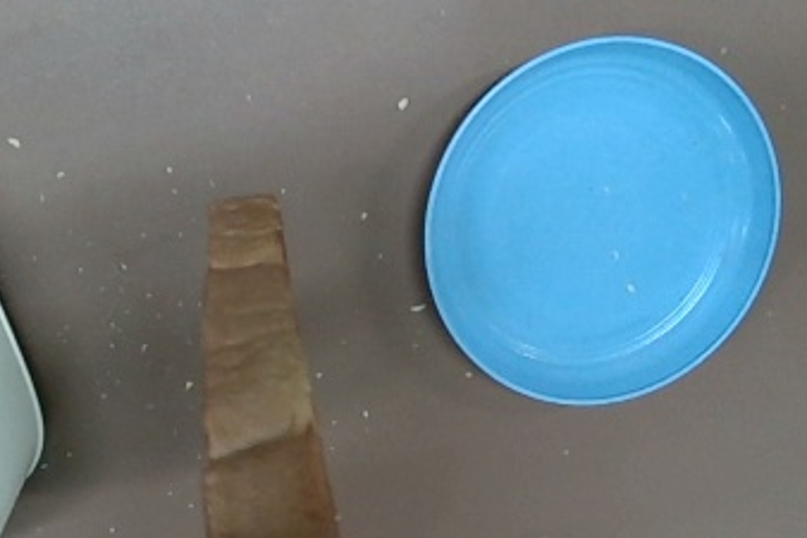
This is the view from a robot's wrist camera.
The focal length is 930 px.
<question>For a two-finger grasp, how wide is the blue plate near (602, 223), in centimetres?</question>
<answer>20cm wide.</answer>
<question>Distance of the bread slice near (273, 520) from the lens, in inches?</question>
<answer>It's about 5in away.</answer>
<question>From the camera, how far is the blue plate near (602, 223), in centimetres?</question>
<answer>Roughly 51cm.</answer>
